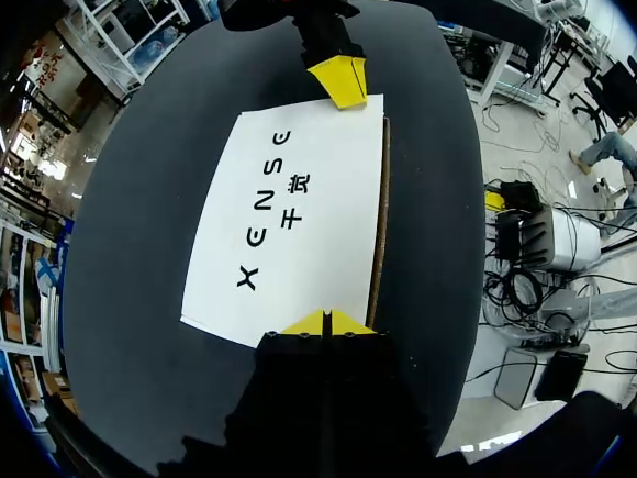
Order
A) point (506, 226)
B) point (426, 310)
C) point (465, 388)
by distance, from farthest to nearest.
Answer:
point (506, 226) > point (465, 388) > point (426, 310)

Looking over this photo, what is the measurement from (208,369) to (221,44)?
56.2 centimetres

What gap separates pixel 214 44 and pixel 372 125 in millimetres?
480

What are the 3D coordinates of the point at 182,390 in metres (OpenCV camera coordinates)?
(-0.147, 0.165, 0.178)

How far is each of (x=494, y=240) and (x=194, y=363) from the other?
1064 mm

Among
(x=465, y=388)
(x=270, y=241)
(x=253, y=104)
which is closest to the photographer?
(x=270, y=241)

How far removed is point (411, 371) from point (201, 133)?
1.137 ft

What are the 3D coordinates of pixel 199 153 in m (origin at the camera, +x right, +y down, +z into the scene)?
(-0.147, -0.102, 0.243)

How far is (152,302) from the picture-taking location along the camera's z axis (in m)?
0.207

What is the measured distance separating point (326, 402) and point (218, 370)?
0.576 feet

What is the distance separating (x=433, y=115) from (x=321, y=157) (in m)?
0.160

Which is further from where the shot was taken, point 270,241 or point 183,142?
point 183,142

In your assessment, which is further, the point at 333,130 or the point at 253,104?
the point at 253,104

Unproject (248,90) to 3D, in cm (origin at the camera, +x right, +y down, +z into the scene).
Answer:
(-9.7, -19.9, 25.7)

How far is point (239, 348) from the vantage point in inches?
7.14

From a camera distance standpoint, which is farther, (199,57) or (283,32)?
(199,57)

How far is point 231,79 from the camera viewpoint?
0.274m

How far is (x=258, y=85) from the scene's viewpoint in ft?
0.843

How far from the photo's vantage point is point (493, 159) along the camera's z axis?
0.949 m

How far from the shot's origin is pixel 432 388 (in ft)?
0.482

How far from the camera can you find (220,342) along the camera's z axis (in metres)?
0.185

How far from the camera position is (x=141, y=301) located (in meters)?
0.211

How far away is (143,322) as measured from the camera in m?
0.204
